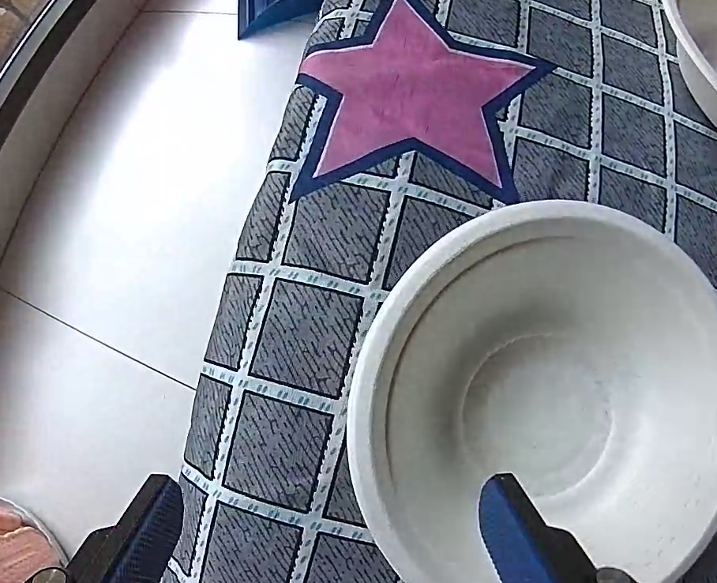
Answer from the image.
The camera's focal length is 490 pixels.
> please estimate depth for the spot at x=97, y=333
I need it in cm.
83.6
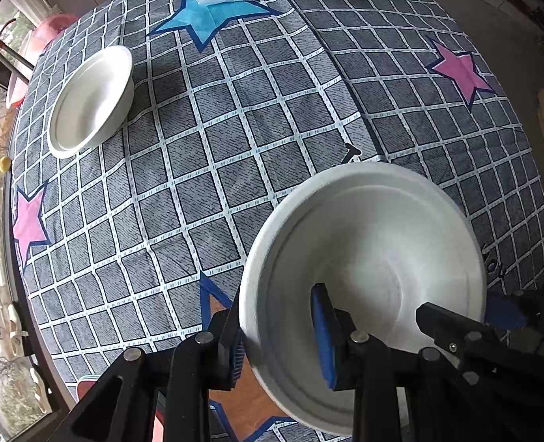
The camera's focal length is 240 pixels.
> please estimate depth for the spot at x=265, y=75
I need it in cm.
18.4
